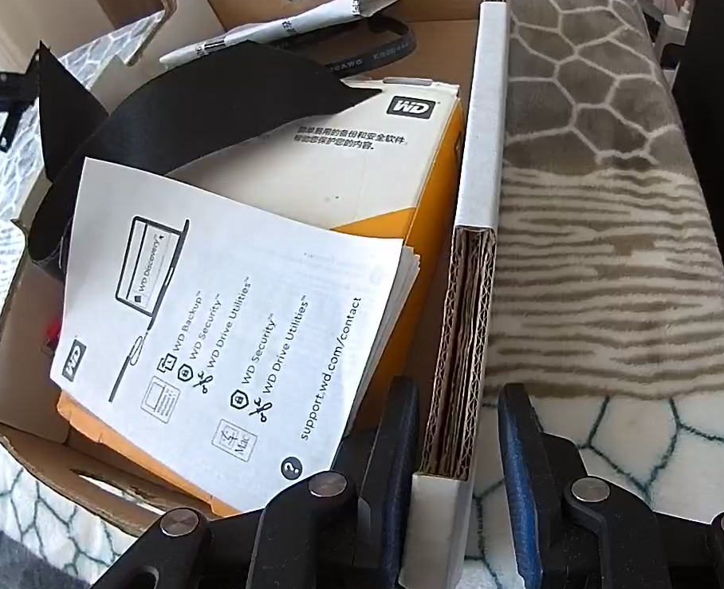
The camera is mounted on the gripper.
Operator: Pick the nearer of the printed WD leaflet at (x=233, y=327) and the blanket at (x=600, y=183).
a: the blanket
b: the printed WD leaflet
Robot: b
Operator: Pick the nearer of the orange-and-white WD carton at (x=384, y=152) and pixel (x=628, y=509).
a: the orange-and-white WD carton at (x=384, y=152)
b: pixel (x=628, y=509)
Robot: b
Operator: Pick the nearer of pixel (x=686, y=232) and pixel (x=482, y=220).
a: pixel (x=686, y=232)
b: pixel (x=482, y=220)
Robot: b
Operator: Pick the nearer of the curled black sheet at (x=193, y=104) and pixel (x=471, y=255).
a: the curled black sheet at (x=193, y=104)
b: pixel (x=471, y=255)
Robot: b
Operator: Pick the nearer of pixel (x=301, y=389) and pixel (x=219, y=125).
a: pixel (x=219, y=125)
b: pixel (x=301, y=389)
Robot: b
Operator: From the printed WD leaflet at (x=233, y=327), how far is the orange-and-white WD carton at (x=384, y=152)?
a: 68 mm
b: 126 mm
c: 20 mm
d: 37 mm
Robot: a
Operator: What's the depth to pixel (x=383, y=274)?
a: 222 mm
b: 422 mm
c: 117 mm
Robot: c
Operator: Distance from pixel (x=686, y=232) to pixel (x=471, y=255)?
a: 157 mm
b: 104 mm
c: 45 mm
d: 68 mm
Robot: b
